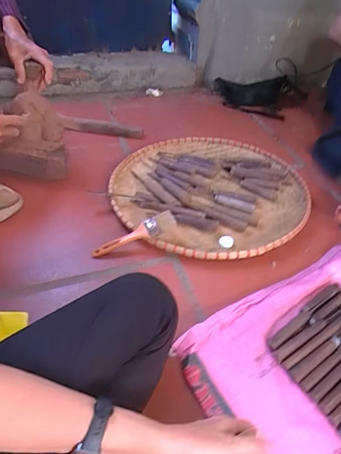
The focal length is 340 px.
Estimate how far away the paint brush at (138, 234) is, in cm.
72.0
